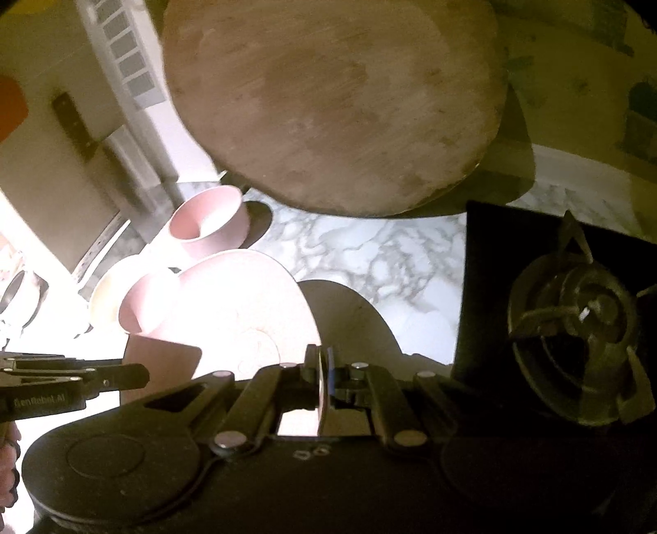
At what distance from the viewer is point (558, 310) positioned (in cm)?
20.1

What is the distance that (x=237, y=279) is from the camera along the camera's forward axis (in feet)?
0.690

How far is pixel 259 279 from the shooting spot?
20.1 cm

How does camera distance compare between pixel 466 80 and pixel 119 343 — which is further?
pixel 119 343

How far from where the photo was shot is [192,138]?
36.1cm

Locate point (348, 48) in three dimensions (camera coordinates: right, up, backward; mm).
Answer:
(23, 203, -213)

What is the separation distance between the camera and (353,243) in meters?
0.375

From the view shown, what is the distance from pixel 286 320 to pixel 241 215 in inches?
9.32

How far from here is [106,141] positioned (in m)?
0.349

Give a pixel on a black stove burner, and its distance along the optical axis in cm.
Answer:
(575, 321), 20.5 cm

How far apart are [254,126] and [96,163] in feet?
0.851

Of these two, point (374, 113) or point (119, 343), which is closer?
point (374, 113)

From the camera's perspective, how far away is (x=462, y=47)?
0.175 meters

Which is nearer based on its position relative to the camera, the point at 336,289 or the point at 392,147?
the point at 392,147

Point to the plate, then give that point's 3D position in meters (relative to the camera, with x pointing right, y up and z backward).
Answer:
(246, 304), at (-0.052, -0.018, -0.207)

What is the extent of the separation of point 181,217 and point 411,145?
327mm

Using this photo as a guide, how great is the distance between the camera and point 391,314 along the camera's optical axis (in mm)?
306

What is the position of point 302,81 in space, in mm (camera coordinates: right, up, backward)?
(-19, 194, -255)

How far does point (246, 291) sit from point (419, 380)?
148 mm
